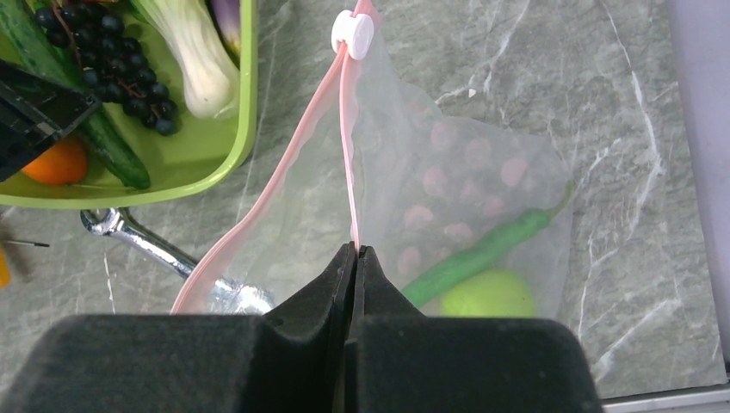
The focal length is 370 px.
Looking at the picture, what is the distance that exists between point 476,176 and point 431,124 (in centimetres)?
6.8

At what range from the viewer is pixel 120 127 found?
0.378 metres

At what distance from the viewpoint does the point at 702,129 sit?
354 millimetres

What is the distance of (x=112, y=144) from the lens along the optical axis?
13.66 inches

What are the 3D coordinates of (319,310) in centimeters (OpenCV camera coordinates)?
(-1.1, 2.3, 8.1)

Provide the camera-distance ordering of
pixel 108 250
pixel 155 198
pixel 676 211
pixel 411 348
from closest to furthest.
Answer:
pixel 411 348, pixel 155 198, pixel 676 211, pixel 108 250

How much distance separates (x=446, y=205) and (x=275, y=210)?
170mm

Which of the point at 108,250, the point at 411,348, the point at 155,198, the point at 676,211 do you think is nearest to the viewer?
the point at 411,348

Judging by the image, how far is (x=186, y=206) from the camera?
0.384 m

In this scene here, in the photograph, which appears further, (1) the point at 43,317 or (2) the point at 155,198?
(1) the point at 43,317

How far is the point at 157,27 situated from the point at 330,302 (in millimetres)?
352

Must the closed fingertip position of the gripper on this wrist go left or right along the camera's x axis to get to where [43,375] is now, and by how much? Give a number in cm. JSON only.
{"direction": "left", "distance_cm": 2.1}

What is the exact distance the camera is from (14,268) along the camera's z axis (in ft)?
1.297

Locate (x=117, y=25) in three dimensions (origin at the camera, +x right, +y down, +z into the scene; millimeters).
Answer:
(-247, -174, 359)

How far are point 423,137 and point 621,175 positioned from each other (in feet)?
0.645

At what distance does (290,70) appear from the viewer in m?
0.377

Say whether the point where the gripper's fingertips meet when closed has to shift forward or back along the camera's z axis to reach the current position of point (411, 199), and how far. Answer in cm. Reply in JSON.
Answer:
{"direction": "forward", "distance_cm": 21.2}

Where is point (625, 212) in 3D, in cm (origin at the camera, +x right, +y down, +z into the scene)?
(24.6, 0.8, 35.9)

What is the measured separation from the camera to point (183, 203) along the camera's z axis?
0.384m

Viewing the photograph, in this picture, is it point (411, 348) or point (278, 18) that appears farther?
point (278, 18)

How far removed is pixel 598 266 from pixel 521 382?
39.5 centimetres

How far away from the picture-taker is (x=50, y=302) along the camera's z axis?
39.3cm

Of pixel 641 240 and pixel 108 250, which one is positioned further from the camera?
pixel 108 250

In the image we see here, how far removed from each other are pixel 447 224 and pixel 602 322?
179 mm

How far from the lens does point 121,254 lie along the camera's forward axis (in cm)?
38.9

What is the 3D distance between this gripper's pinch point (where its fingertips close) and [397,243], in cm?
21.6

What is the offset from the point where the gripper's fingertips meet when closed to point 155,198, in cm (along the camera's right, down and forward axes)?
(-17.2, -2.4, 15.5)
